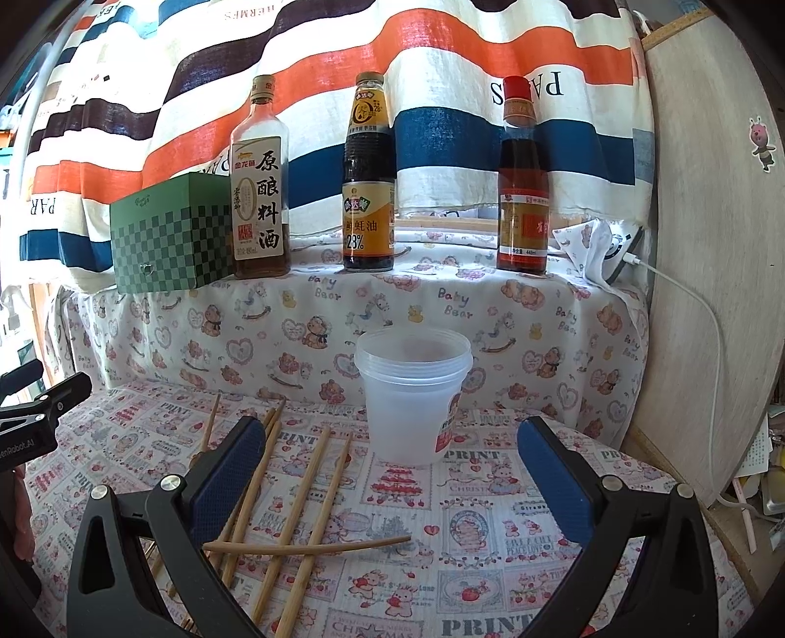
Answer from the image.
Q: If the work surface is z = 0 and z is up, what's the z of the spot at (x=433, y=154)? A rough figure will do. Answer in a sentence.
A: It's 0.27 m up.
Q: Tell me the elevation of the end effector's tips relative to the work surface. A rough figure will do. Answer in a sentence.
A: The drop is 0.11 m.
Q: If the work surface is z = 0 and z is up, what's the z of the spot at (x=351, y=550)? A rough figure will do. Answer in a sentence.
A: It's 0.00 m up.
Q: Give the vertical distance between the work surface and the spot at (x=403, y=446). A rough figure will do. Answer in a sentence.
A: It's 0.02 m up.
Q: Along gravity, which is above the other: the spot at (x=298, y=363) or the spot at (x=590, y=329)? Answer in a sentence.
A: It's the spot at (x=590, y=329).
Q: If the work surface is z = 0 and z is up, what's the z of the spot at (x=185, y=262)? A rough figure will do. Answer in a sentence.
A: It's 0.18 m up.
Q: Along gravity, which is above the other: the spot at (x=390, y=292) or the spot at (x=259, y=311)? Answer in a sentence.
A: The spot at (x=390, y=292) is higher.
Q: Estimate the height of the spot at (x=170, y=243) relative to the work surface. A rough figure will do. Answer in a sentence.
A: Its height is 0.20 m.
